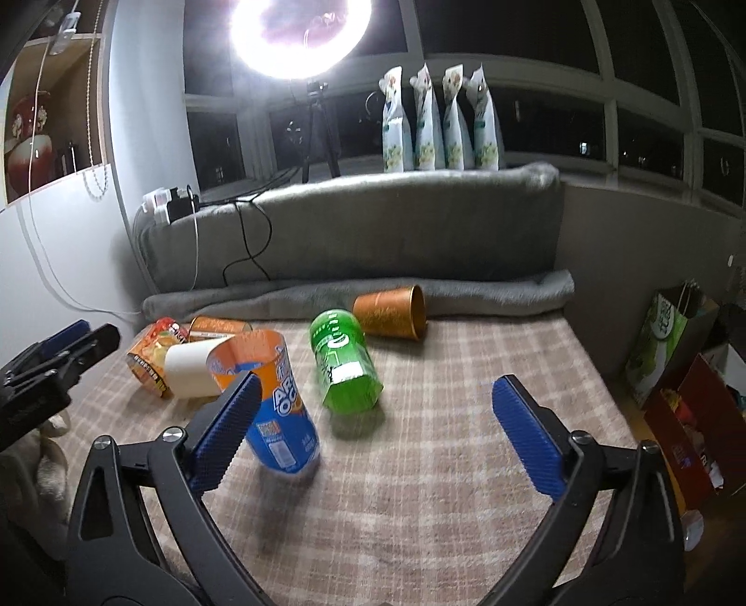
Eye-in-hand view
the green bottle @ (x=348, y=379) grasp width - 5.4cm
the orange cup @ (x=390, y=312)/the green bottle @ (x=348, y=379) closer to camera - the green bottle
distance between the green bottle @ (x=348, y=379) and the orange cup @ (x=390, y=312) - 11.7cm
